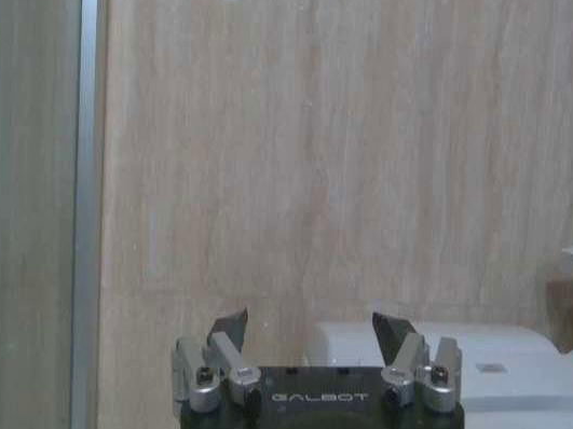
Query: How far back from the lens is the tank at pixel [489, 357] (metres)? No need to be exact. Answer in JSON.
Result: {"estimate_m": 0.51}
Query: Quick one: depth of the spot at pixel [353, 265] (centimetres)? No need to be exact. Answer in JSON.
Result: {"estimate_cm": 70}
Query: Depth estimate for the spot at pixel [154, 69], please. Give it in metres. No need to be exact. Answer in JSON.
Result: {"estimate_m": 0.63}
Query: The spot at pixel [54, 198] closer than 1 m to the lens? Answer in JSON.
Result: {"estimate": true}
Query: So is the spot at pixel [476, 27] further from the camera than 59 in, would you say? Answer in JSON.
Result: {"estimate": false}
